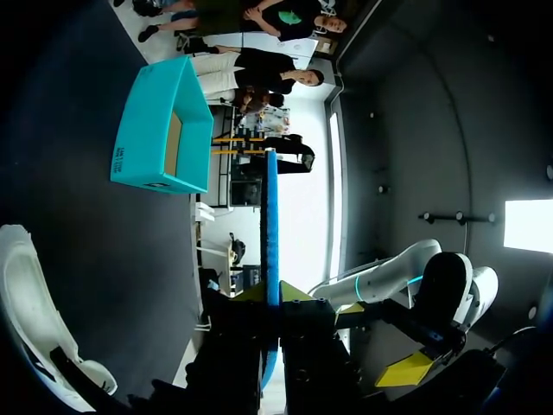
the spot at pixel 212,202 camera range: 2.87 meters
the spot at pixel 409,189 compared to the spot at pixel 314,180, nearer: The spot at pixel 409,189
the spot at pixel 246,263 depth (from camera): 3.04 meters
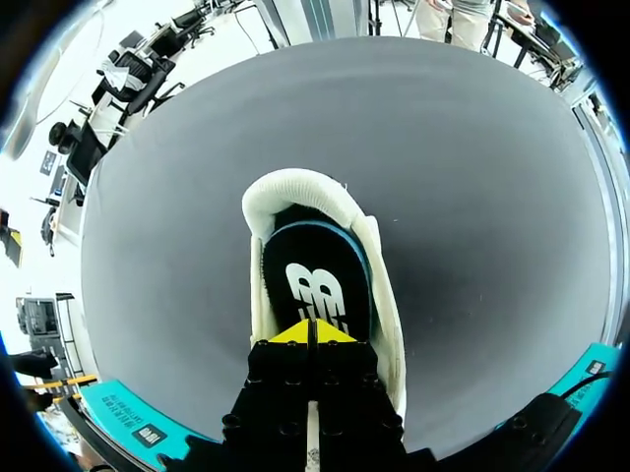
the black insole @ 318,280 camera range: 0.11 meters
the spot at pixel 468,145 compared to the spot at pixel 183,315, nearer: The spot at pixel 468,145
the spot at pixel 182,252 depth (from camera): 0.23 meters
